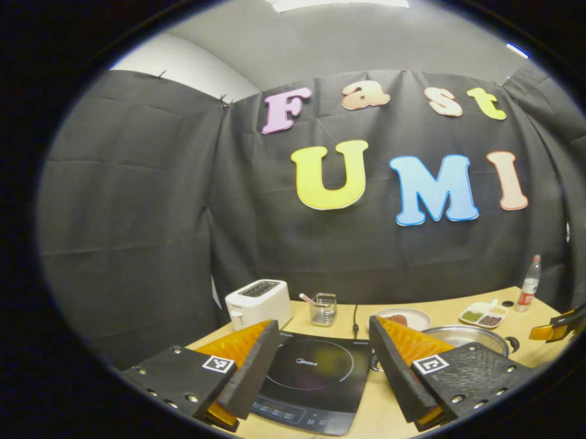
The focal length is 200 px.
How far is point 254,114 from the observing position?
104.6 centimetres

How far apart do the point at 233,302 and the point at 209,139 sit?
3.631 ft

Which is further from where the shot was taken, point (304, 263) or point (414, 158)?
point (304, 263)

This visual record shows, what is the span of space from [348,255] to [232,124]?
1.141 m

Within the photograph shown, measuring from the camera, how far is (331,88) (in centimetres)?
86.1

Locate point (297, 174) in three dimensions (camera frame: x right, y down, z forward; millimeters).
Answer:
(17, -237, 877)

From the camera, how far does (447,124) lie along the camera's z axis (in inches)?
23.45

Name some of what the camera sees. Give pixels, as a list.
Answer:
- pot [466, 336]
- cooktop [308, 378]

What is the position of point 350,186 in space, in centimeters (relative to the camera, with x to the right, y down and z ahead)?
(23.6, -16.0, 78.2)

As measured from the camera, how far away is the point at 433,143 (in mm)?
638

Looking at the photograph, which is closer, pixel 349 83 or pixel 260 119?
pixel 349 83

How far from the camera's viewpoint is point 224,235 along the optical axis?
3.303 ft

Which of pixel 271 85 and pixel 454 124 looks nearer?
pixel 454 124

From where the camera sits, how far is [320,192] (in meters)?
0.832

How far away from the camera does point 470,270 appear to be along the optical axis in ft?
1.855

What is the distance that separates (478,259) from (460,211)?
275mm

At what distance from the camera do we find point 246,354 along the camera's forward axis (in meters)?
0.092

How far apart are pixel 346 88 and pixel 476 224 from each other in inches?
40.76
